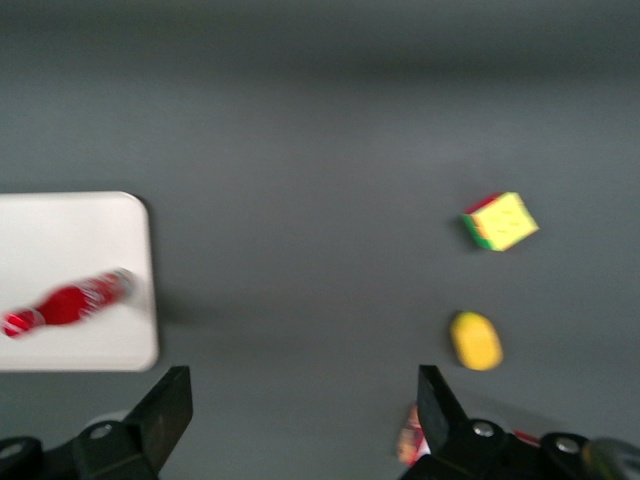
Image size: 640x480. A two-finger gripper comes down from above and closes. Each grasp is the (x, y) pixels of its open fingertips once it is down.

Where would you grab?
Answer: [[449, 345], [495, 330]]

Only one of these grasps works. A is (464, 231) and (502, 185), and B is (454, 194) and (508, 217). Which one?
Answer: A

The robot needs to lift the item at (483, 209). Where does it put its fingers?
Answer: [[473, 196], [506, 251]]

